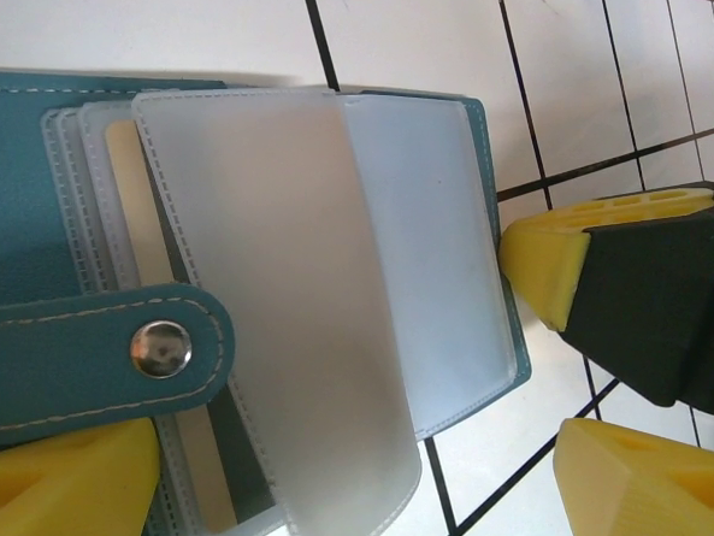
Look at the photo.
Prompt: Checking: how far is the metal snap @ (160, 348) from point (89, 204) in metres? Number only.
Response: 0.034

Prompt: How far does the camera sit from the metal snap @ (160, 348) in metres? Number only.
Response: 0.075

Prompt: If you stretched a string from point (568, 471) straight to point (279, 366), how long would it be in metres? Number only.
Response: 0.059

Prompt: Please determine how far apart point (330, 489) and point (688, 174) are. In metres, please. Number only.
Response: 0.322

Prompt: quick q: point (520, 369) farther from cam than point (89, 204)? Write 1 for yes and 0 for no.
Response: 1

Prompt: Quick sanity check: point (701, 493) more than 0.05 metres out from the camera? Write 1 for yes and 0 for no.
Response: 1

